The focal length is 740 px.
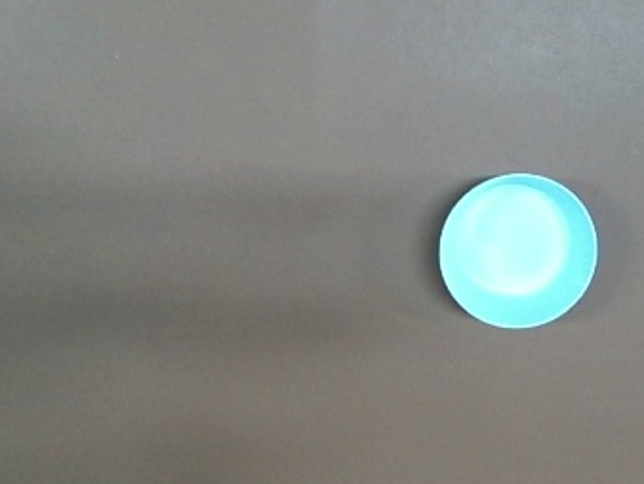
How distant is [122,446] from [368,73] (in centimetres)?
38.2

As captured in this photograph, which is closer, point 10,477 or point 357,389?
point 357,389

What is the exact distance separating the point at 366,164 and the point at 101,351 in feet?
0.902

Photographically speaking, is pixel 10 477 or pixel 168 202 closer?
pixel 168 202

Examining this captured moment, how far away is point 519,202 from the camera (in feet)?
1.848

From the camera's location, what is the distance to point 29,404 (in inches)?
26.24

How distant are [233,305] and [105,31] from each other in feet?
0.771

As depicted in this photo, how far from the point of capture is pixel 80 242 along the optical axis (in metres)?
0.631

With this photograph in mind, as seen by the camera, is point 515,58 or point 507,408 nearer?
point 515,58

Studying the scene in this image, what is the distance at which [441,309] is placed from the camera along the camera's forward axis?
59.8cm

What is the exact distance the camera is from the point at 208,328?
2.067 ft

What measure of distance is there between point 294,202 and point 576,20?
0.852 ft

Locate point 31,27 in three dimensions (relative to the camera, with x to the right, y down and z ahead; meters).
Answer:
(-0.221, -0.165, 0.602)

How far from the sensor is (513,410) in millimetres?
605

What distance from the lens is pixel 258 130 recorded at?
59.2cm

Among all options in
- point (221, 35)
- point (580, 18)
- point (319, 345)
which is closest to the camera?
point (580, 18)

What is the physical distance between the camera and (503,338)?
59.5cm

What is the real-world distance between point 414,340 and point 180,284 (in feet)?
0.649

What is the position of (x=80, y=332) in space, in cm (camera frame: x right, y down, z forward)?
(-19.9, 7.6, 64.7)

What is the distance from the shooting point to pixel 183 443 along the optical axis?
65.3 cm

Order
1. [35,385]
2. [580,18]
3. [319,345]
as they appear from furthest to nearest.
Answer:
[35,385], [319,345], [580,18]

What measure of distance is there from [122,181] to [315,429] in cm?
25.9

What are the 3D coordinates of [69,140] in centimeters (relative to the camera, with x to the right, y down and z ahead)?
(-19.7, -8.0, 61.6)
